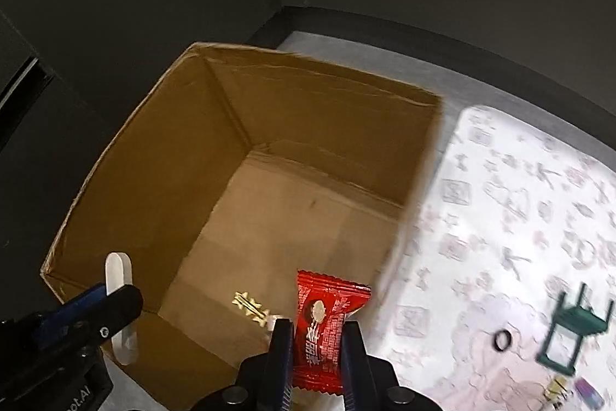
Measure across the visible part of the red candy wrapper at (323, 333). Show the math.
True size ≈ 4.3 cm
Edge pixels: (312, 391), (335, 277)
Size in pixels = √((335 − 312)² + (391 − 277)²) = 116 px
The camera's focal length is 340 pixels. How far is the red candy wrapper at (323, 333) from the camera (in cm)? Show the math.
Depth = focal length × true size ÷ size in pixels = 340 × 4.3 ÷ 116 = 12.6 cm
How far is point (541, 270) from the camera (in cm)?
36.6
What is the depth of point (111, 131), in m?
0.35
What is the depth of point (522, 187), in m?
0.41
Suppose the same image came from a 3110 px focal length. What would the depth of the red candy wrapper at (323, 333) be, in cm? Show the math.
Depth = focal length × true size ÷ size in pixels = 3110 × 4.3 ÷ 116 = 115.3 cm
